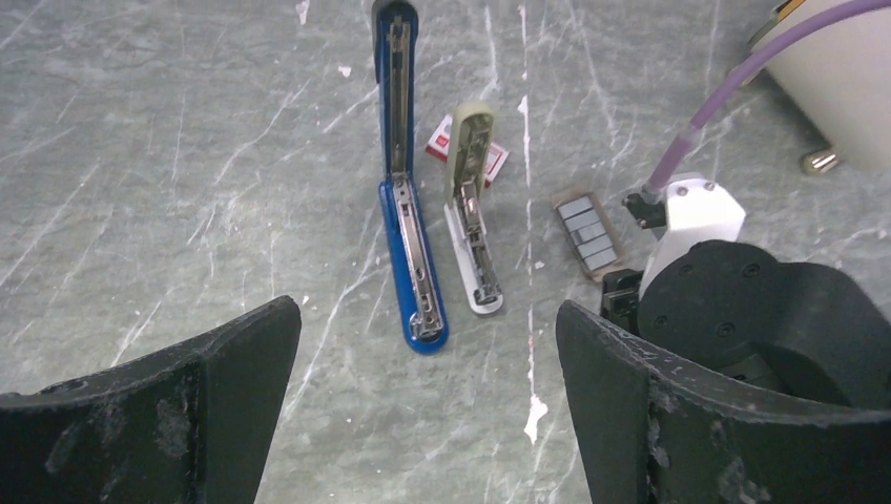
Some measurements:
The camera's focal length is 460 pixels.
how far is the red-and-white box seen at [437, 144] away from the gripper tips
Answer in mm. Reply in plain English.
Close to 287mm.
